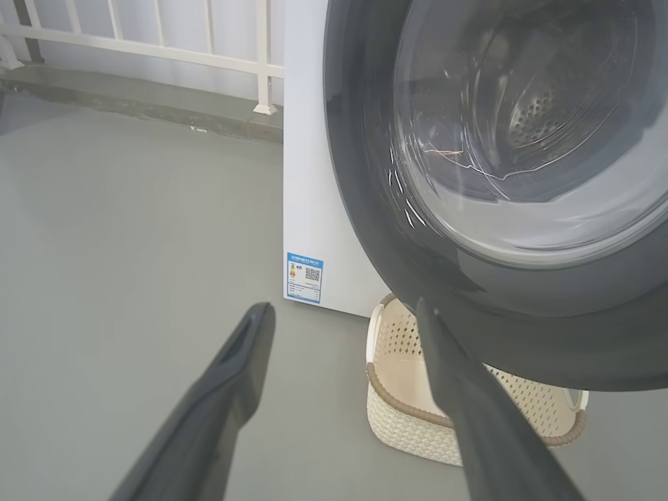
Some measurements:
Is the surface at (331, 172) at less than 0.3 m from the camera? no
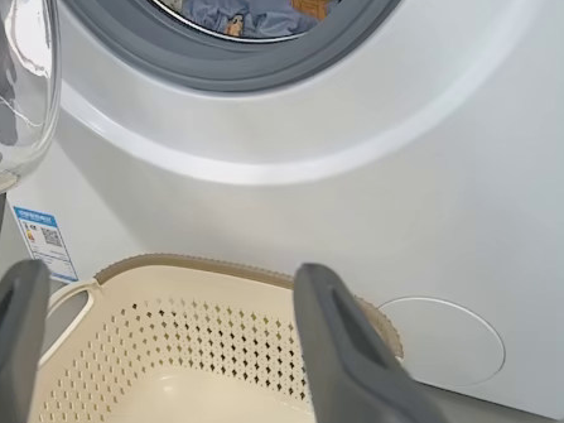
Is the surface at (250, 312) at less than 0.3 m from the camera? no
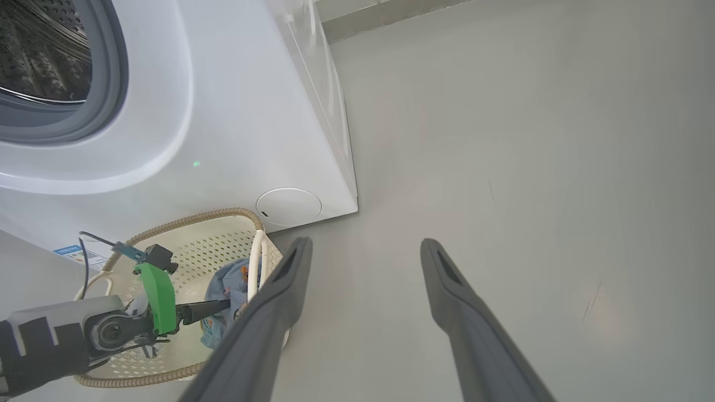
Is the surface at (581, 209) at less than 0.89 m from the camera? yes
